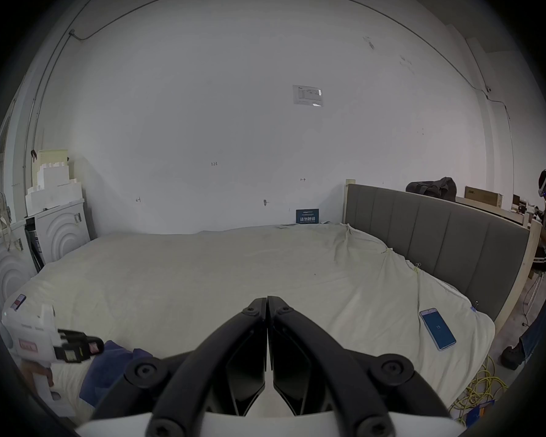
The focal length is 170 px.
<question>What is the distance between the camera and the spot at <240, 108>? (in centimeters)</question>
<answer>101.7 centimeters.</answer>
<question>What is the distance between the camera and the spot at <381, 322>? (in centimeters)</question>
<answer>35.1 centimeters.</answer>
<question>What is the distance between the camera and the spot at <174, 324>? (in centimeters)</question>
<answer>35.9 centimeters.</answer>
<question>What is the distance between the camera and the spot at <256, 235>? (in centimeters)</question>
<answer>102.1 centimeters.</answer>
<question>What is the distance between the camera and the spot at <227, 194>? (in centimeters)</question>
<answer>115.0 centimeters.</answer>
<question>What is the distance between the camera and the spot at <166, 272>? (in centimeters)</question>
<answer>59.8 centimeters.</answer>
